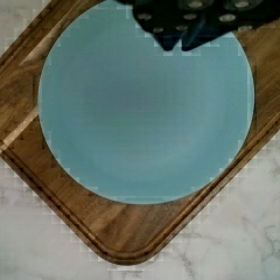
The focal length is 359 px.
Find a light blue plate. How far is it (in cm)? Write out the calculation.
Location: (147, 110)
Edges: (41, 79), (245, 137)
Size in pixels = √((245 − 41)² + (137 − 79)²) = 212 px
Real size ≈ 25.3 cm
Distance = focal length × real size / size in pixels = 359 × 25.3 / 212 = 42.8 cm
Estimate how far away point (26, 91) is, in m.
0.472
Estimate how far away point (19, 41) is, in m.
0.479
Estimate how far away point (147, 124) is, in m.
0.440
